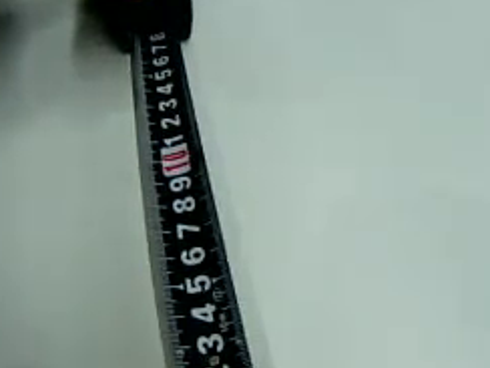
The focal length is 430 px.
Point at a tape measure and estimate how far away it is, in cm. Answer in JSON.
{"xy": [207, 350], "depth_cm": 12.1}
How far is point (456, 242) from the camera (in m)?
0.151
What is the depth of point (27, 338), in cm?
14.2
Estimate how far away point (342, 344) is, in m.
0.136
